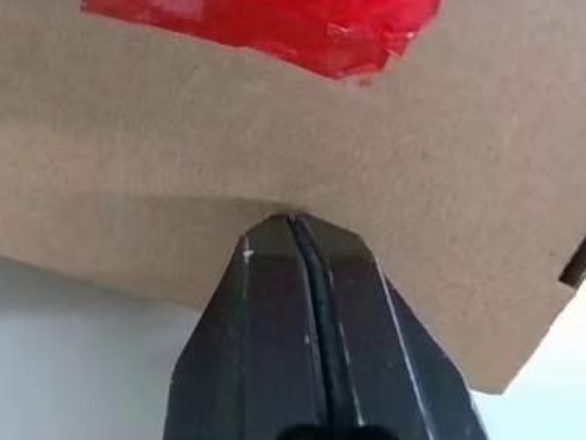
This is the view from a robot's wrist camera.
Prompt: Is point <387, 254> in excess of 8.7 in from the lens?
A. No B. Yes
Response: A.

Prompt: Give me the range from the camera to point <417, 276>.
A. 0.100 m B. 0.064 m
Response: A.

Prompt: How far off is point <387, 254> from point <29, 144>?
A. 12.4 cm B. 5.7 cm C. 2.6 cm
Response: B.

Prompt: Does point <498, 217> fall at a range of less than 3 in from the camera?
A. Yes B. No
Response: B.

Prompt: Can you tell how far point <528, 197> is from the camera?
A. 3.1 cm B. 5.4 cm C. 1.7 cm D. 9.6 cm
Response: D.

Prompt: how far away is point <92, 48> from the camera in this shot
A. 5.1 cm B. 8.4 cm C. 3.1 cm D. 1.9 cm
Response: B.

